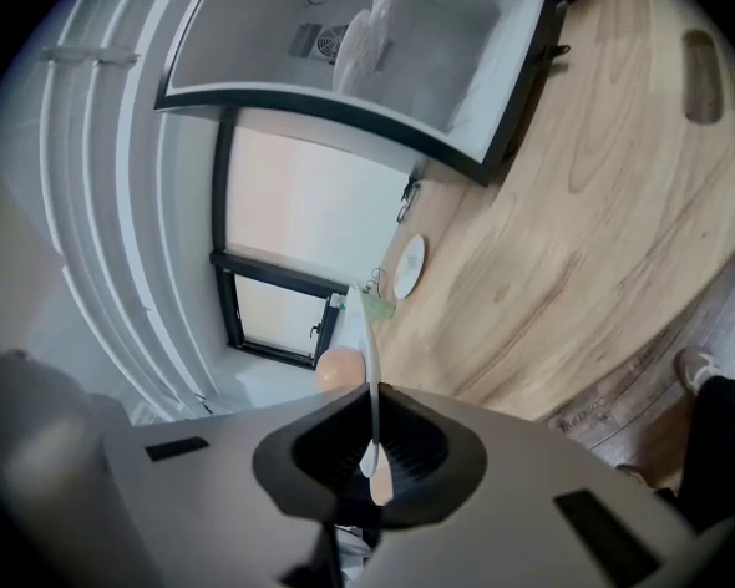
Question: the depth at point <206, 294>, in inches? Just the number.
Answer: 43.4

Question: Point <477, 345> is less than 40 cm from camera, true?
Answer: yes

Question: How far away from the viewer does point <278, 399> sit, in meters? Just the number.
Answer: 1.560

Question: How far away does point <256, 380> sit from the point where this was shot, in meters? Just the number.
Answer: 1.398

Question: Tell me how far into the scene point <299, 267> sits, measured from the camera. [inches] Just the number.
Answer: 46.4

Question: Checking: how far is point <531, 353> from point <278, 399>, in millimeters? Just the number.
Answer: 1976

